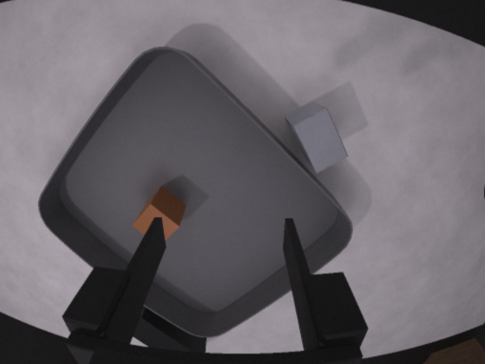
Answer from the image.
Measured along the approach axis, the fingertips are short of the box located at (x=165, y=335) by 13 centimeters.
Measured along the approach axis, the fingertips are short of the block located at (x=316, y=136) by 14 centimeters.
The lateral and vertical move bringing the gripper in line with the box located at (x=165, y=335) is 10 centimeters left and 27 centimeters down.
